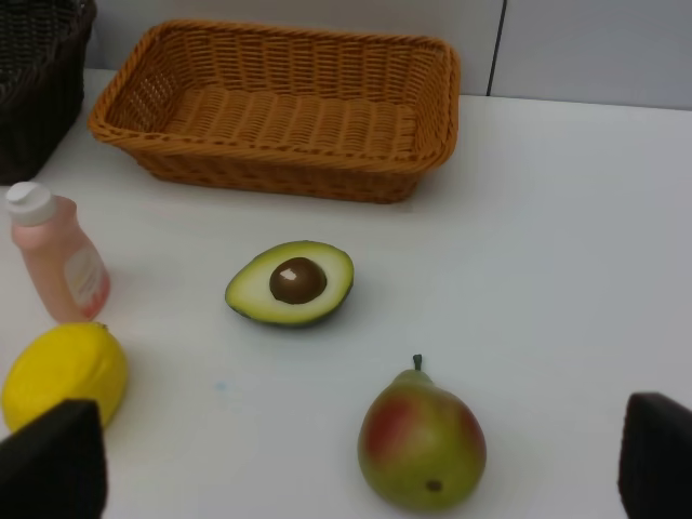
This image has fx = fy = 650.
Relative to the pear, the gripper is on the left.
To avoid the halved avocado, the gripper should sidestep right.
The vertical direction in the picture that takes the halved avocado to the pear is down.
